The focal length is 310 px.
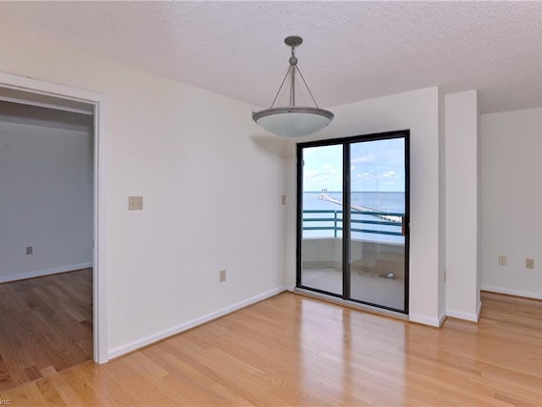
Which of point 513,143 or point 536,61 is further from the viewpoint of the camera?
point 513,143

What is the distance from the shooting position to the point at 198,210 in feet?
10.4

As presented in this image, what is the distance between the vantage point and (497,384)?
2080mm

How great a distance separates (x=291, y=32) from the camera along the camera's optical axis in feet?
6.65

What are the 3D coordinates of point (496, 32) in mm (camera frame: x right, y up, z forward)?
(1485, 1120, 1986)

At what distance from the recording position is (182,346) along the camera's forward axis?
107 inches

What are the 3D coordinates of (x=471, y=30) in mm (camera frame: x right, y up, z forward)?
(1301, 1119, 1969)

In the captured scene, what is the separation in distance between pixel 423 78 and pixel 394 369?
247 centimetres

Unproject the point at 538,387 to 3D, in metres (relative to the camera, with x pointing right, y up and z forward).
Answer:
(1.82, -1.25, 2.04)

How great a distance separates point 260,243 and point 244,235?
305 mm

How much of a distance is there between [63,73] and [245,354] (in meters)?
2.54

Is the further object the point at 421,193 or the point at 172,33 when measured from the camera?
the point at 421,193

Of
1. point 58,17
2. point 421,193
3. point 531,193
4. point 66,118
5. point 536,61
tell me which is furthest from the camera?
point 66,118

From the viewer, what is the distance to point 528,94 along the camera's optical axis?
3216 millimetres

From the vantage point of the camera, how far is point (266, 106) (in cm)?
374

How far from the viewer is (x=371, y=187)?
3.45m

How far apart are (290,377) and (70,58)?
9.20ft

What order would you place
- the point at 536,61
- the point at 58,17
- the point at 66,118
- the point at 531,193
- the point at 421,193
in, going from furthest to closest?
the point at 66,118 > the point at 531,193 > the point at 421,193 > the point at 536,61 > the point at 58,17

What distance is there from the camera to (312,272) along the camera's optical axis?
4091 mm

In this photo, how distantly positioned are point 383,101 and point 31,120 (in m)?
4.99

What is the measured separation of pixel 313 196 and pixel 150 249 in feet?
6.87

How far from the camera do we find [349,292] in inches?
143
